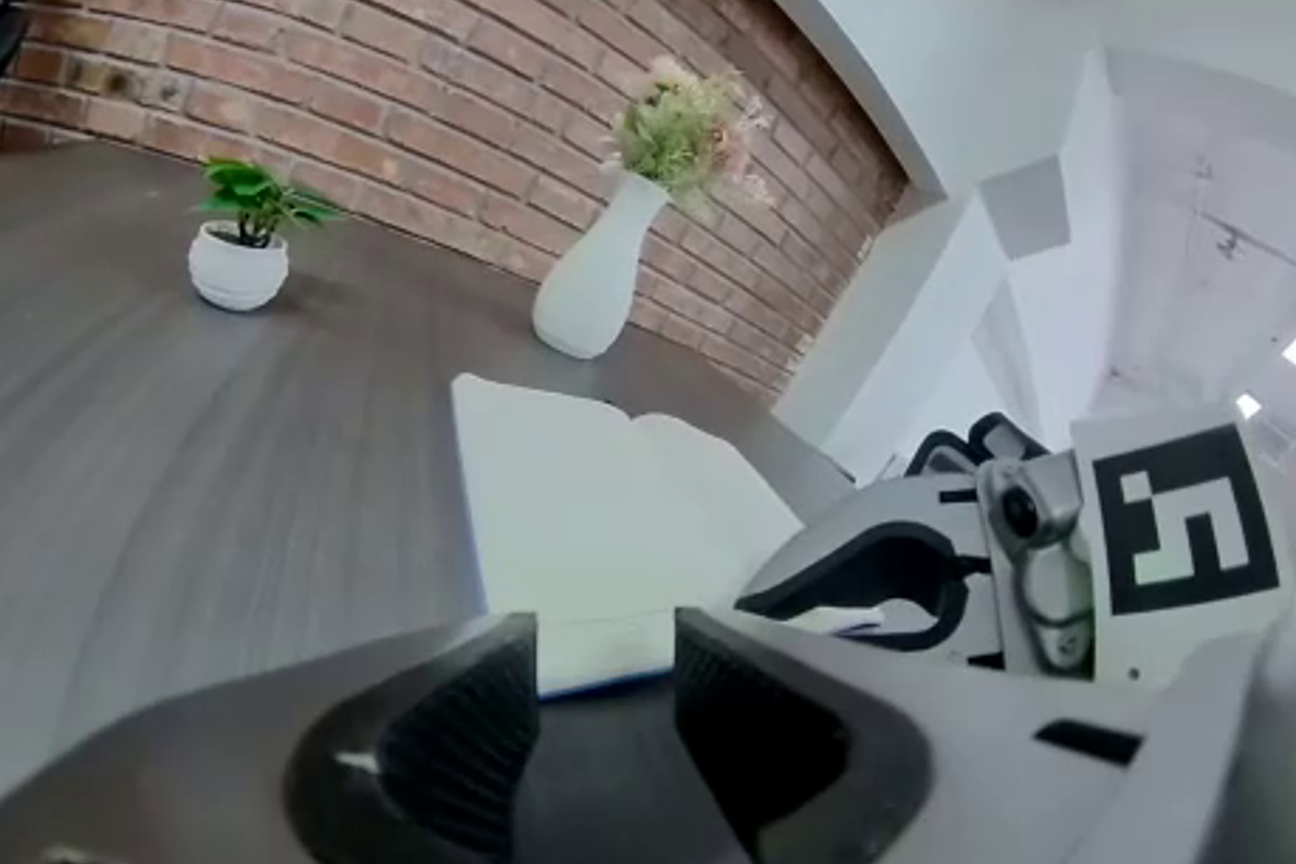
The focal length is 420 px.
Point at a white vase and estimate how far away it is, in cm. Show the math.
Position in the image: (602, 280)
Endpoints: (571, 249), (637, 282)
Size in pixels = √((637 - 571)² + (282 - 249)²) = 74 px
Physical size ≈ 8.0 cm
Depth = focal length × physical size / size in pixels = 420 × 8.0 / 74 = 45.4 cm
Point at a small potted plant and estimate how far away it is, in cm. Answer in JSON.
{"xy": [244, 241], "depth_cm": 20.3}
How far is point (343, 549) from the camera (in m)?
0.135
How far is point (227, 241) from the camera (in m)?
0.193
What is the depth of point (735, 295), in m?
0.920
